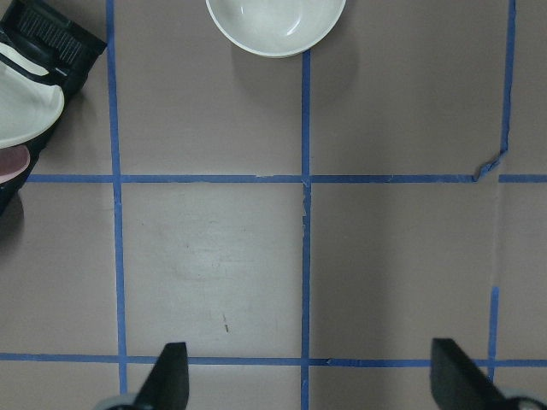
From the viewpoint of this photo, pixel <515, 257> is 19.5 inches away.
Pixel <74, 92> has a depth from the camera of 19.0 inches.
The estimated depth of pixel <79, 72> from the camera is 18.7 inches.
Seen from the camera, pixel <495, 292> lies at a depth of 19.7 inches.
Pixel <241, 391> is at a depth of 20.6 inches.
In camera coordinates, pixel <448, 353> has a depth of 5.2 inches.
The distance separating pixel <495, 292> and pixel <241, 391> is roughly 13.9 inches.
